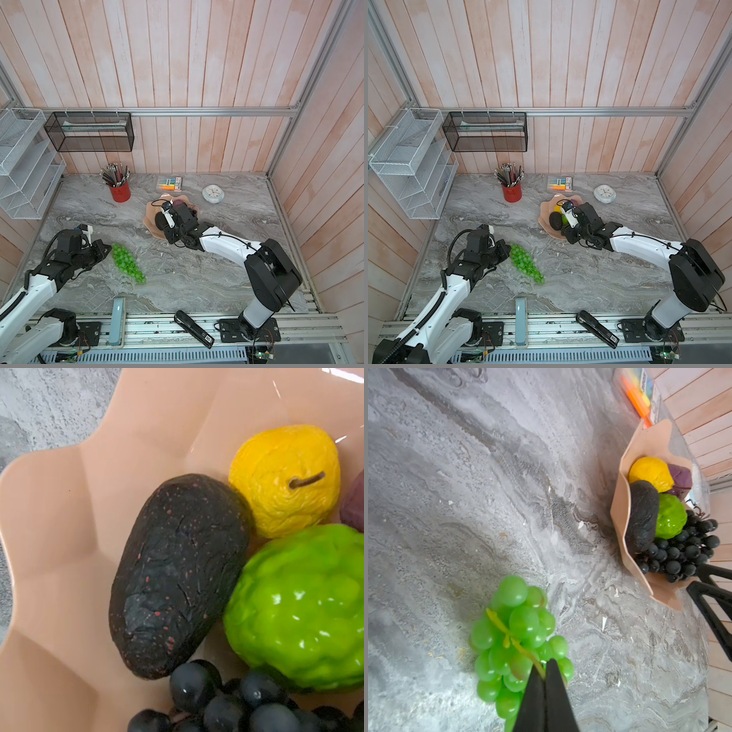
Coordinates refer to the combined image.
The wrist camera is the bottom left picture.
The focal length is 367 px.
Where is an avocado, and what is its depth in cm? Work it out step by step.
Location: (178, 575)
Edges: (131, 672), (218, 480)
Span in pixels = √((218 - 131)² + (672 - 480)²) = 211 px
Actual span ≈ 8.8 cm
Depth = focal length · actual span / span in pixels = 367 · 8.8 / 211 = 15.3 cm
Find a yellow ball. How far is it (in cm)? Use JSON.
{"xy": [283, 480], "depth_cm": 15.7}
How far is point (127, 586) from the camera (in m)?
0.155
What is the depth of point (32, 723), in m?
0.143
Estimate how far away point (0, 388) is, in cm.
26.2
